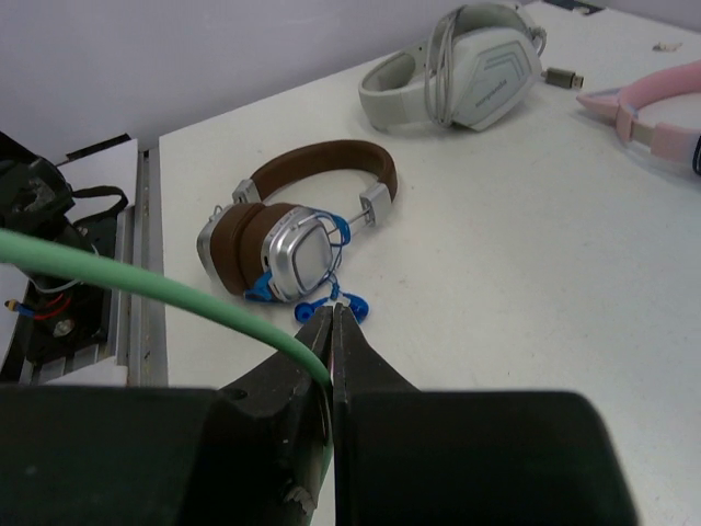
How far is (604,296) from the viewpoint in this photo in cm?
30.9

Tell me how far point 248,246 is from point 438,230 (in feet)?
0.56

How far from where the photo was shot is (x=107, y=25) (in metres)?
0.57

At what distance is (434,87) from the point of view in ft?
1.45

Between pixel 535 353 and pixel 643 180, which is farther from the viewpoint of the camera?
pixel 643 180

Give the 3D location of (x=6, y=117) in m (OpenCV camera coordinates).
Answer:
(-0.489, -0.215, 0.601)

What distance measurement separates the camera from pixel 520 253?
352 millimetres

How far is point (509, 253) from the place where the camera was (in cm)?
35.5

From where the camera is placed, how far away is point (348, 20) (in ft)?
2.18

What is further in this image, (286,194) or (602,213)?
(286,194)

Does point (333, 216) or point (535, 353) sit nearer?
point (535, 353)

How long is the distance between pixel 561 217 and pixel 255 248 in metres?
0.26

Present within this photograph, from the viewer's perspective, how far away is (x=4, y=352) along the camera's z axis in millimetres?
405

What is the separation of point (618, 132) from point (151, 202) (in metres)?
0.54

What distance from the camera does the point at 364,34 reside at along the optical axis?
2.247ft

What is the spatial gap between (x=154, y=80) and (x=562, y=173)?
0.57 m

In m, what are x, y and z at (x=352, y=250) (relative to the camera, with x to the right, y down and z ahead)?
(0.001, -0.017, 0.396)
